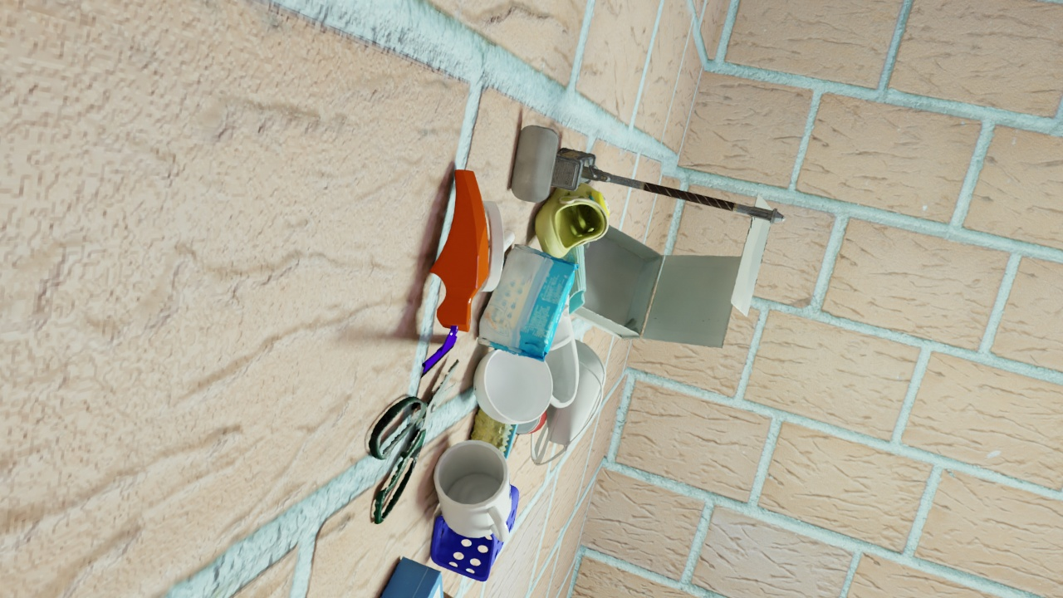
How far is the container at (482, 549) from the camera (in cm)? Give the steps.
Opposite edges: (512, 485), (475, 580)
Real size ≈ 13.9 cm
Size in the image = sqrt((512 - 475)^2 + (580 - 485)^2) = 102 px
Focal length ≈ 760 px
Distance = focal length * real size / size in the image = 760 * 13.9 / 102 = 103.6 cm
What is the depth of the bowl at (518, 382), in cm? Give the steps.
Opposite edges: (473, 386), (553, 386)
Real size ≈ 10.4 cm
Size in the image = 553 - 473 = 80 px
Distance = focal length * real size / size in the image = 760 * 10.4 / 80 = 98.8 cm
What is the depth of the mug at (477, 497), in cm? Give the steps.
Opposite edges: (472, 439), (472, 538)
Real size ≈ 12.3 cm
Size in the image = 538 - 439 = 99 px
Distance = focal length * real size / size in the image = 760 * 12.3 / 99 = 94.4 cm
